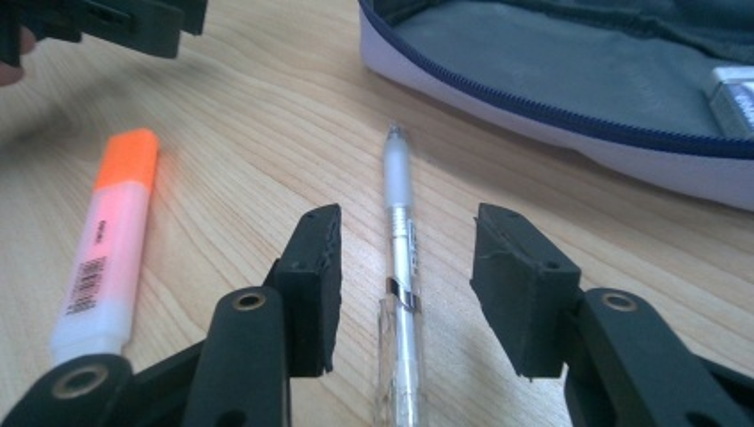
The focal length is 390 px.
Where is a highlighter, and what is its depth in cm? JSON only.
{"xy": [93, 328], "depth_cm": 13.5}
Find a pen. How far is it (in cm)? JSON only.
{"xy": [401, 397], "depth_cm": 11.1}
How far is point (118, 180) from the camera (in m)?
0.180
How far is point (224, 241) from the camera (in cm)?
16.8
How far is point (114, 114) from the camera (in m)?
0.248
